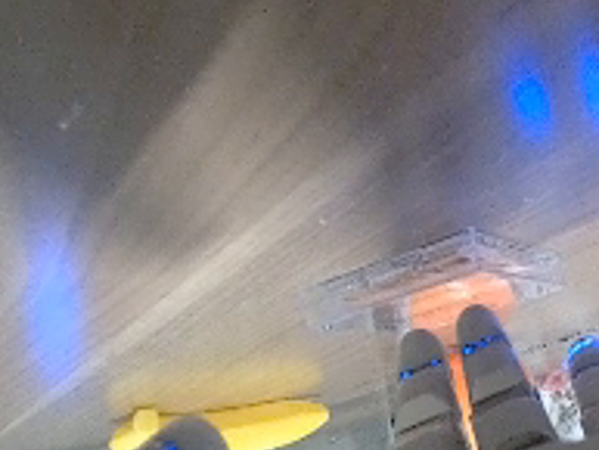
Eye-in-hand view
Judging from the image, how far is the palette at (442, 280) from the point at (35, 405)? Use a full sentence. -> The actual distance between the palette at (442, 280) and the point at (35, 405) is close to 24.7 centimetres.
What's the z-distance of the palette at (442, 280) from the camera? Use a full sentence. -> The depth at the palette at (442, 280) is 22.9 centimetres.
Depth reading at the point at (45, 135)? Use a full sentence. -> The z-distance from the camera to the point at (45, 135) is 12.9 centimetres.
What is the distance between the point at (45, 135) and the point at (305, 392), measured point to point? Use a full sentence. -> The actual distance between the point at (45, 135) and the point at (305, 392) is close to 44.1 centimetres.
